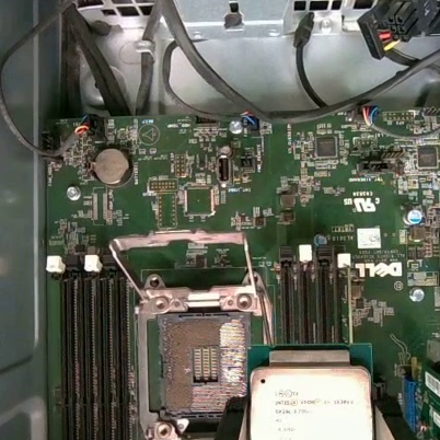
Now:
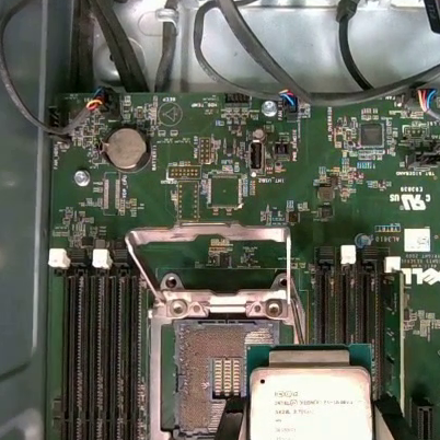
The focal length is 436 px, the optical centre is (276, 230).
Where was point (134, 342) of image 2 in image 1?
[123, 335]
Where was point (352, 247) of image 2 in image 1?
[309, 247]
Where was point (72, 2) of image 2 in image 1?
[60, 37]
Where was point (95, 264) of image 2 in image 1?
[87, 268]
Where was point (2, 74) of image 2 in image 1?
[1, 108]
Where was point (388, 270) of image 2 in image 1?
[340, 266]
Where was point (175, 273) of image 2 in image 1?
[158, 273]
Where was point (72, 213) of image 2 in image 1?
[66, 224]
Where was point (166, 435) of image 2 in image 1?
[154, 415]
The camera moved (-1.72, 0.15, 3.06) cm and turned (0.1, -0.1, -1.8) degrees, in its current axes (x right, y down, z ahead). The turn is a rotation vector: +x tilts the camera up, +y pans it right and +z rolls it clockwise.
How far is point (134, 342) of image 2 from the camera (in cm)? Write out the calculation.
Match in image 1: (123, 335)
Lens distortion: small
Corrected for the turn = (123, 335) rotated by (-0.1, 0.1, 1.8) degrees = (121, 331)
Parallax in x = 121 - 134 = -13 px
Pixels from centre = 121 - 276 = -155 px
Depth = (focal length * move right - pixels from centre * move ahead) / parallax = (436 * (-1.72) - (-155) * 3.06) / (-13) = (-749.92 - (-474.3)) / (-13) = -275.62 / (-13) = 21.2 cm
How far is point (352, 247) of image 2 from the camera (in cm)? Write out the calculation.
Match in image 1: (309, 247)
Lens distortion: small
Corrected for the turn = (309, 247) rotated by (-0.1, 0.1, 1.8) degrees = (309, 249)
Parallax in x = 309 - 352 = -43 px
Pixels from centre = 309 - 276 = 33 px
Depth = (focal length * move right - pixels from centre * move ahead) / parallax = (436 * (-1.72) - 33 * 3.06) / (-43) = (-749.92 - 100.98) / (-43) = -850.9 / (-43) = 19.8 cm
